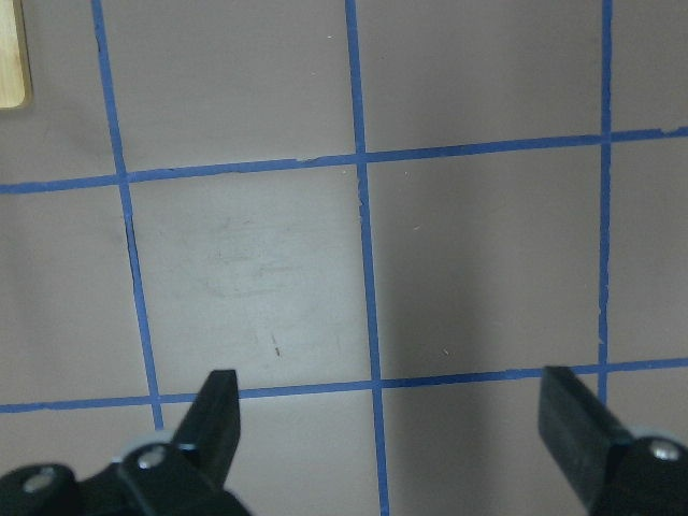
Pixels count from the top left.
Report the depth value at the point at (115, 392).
54.1 centimetres

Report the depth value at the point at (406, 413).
54.2 centimetres

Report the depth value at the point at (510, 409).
54.0 centimetres

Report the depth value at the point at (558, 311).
51.9 centimetres

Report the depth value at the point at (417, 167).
49.4 centimetres

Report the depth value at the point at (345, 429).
54.6 centimetres

